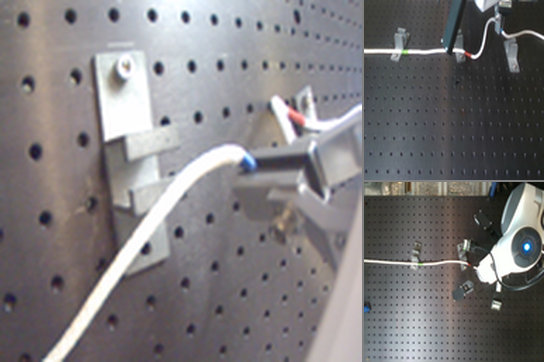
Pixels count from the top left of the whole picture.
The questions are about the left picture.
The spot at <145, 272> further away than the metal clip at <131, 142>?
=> Yes.
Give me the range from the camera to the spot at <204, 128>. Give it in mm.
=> The spot at <204, 128> sits about 184mm away.
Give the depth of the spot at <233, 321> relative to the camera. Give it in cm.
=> That's 20.1cm.
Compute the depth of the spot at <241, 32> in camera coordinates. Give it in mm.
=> It's about 205mm away.
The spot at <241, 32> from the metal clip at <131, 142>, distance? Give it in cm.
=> Around 12.4cm, point to point.
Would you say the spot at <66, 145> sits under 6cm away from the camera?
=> No.
